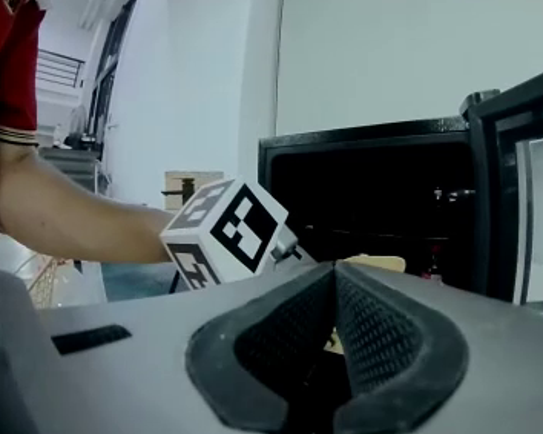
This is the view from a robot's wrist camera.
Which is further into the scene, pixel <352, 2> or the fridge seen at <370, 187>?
pixel <352, 2>
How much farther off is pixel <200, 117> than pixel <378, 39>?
approximately 53.3 cm
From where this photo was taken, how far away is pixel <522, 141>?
approximately 11.8 cm
